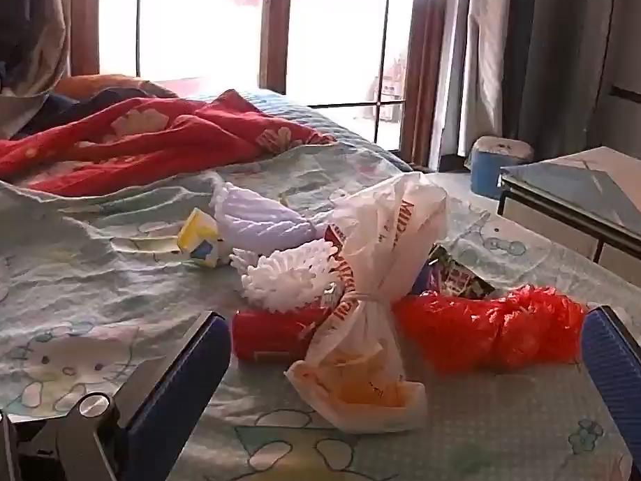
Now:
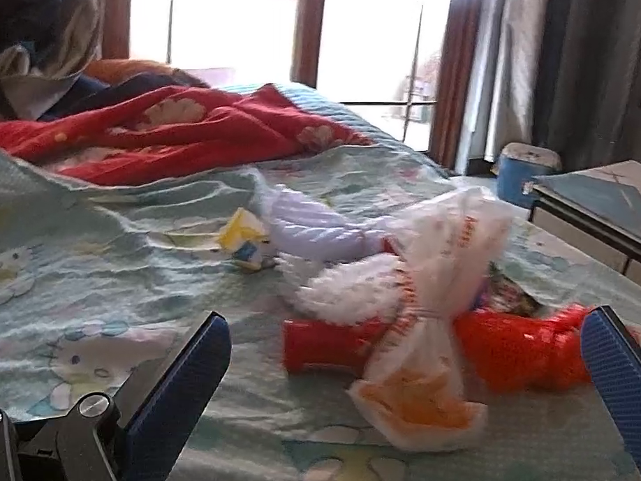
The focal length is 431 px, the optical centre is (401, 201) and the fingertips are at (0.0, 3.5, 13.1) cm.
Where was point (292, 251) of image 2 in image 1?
[244, 246]
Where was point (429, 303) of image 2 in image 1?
[366, 286]
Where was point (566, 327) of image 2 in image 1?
[514, 306]
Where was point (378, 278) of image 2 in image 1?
[315, 264]
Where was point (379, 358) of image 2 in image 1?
[318, 341]
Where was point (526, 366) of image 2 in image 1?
[471, 346]
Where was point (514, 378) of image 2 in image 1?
[460, 359]
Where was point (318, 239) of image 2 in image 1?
[265, 232]
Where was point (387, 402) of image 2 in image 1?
[325, 383]
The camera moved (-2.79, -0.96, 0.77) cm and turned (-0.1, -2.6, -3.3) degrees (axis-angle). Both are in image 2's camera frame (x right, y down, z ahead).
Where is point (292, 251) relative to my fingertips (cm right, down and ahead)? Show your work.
Match in image 1: (244, 246)
Lens distortion: too large to triangulate
Depth by eye ≈ 29.5 cm
Right of the camera ≈ -7.6 cm
Down from the camera ≈ 3.5 cm
Offset = (right, down, depth) - fingertips = (-7.6, 3.5, 29.5) - (0.0, 3.5, 13.1) = (-7.6, 0.0, 16.4) cm
Is that point where the fingertips would close? no
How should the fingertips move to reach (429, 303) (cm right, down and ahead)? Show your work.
Match in image 1: (366, 286)
Lens distortion: small
Corrected for the turn = (366, 286) rotated by (0.1, 2.6, 3.3) degrees = (381, 283)
Shift in x = 381 - 429 = -48 px
Pixels from centre = 381 - 401 = -20 px
Depth = (focal length × move right - pixels from centre × move ahead) / shift = (431 × (-2.79) - (-20) × 0.77) / (-48) = (-1202.49 - (-15.4)) / (-48) = -1187.09 / (-48) = 24.7 cm
Right of the camera = (x - centre x) × depth / focal length = (429 - 401) × 24.7 / 431 = 1.6 cm
Down from the camera = (y - centre y) × depth / focal length = (303 - 201) × 24.7 / 431 = 5.8 cm
Offset = (right, down, depth) - fingertips = (1.6, 5.8, 24.7) - (0.0, 3.5, 13.1) = (1.6, 2.3, 11.6) cm
Is that point where the fingertips would close? no
